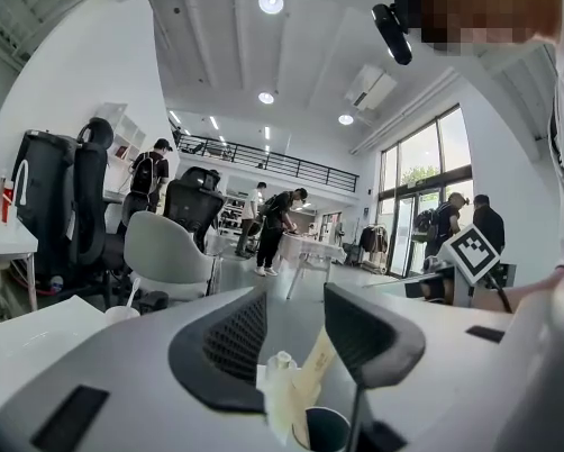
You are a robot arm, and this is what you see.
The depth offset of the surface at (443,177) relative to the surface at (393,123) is -1.1 metres.
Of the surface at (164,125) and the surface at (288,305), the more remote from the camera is the surface at (164,125).
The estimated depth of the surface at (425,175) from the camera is 3.3 metres.
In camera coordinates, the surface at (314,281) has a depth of 2.9 metres.
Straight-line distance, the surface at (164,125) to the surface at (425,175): 6.2 metres.
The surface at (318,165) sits 5.8 metres from the camera.
